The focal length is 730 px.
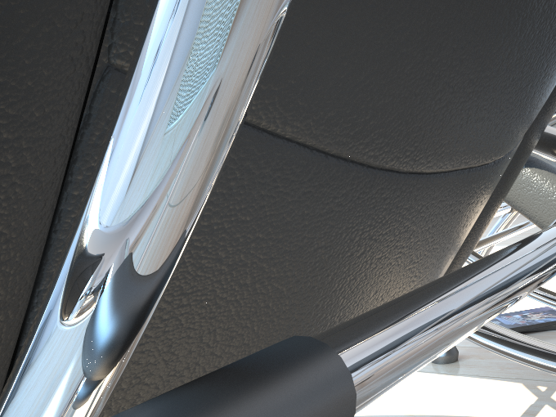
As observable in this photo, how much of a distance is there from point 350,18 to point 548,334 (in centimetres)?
200

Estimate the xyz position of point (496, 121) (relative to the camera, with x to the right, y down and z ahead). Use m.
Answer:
(0.13, -0.05, 0.43)

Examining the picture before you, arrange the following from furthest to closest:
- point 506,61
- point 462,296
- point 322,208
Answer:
point 506,61, point 322,208, point 462,296

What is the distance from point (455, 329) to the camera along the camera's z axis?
0.26 m

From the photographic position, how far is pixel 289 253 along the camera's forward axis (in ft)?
1.16

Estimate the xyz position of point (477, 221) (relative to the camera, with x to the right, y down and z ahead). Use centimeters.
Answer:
(20, 1, 72)

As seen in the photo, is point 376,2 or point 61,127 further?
point 376,2

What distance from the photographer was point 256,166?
12.1 inches

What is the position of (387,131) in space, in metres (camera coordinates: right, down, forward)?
(0.05, -0.04, 0.35)

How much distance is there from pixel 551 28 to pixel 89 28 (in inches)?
11.3

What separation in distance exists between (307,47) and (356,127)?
56mm

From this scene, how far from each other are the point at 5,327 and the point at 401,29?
0.20 meters

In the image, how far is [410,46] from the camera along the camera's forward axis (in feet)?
1.05

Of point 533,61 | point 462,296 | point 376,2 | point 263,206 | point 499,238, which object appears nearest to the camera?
point 462,296

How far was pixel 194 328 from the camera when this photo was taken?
1.12ft

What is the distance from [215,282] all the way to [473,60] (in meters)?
0.17

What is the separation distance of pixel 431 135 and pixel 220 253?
0.13 metres

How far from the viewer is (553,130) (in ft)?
2.53

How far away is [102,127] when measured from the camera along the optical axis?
10.2 inches

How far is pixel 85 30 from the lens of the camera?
23cm

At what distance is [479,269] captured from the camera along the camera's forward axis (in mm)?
300

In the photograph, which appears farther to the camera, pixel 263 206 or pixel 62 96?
pixel 263 206
